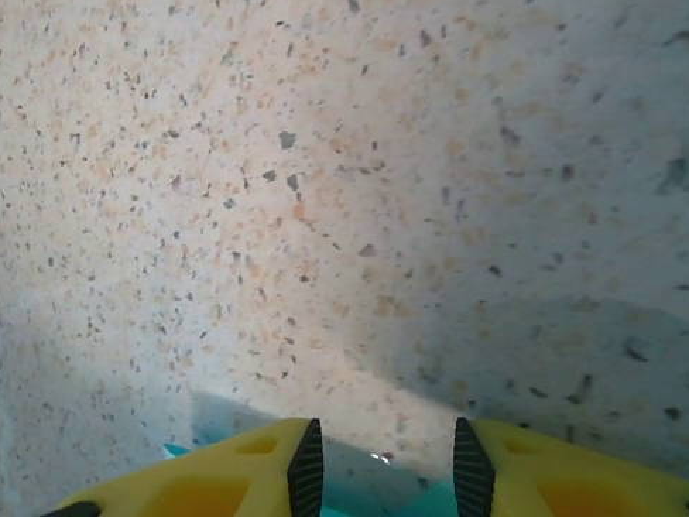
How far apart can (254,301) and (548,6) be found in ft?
0.28

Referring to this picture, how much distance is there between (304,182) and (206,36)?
0.144 ft

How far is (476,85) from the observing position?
8.8 cm

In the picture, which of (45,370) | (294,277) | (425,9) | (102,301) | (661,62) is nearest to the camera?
(661,62)

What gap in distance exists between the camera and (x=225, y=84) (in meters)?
0.12

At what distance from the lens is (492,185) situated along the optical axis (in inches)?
3.50

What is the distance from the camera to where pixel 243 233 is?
0.414 ft

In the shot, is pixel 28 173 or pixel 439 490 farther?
pixel 28 173

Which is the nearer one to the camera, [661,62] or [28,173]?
[661,62]

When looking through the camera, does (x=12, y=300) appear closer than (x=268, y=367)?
No

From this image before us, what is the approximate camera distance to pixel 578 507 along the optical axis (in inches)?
2.73

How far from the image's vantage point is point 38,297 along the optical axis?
0.625 feet

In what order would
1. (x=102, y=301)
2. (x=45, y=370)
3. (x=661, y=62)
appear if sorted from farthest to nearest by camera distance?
(x=45, y=370)
(x=102, y=301)
(x=661, y=62)

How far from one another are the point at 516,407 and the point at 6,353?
19.5cm

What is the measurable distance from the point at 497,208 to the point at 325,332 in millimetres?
45

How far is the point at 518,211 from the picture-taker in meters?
0.09

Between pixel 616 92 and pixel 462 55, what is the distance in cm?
2.6

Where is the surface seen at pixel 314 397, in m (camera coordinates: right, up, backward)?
(-0.006, -0.029, -0.119)

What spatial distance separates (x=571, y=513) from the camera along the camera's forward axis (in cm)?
7.0

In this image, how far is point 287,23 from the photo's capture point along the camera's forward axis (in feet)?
0.36

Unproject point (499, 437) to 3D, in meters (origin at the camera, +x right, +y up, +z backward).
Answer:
(0.023, -0.026, -0.080)

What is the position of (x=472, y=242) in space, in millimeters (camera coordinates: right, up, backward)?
(22, 3, -92)

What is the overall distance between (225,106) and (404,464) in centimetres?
8.5
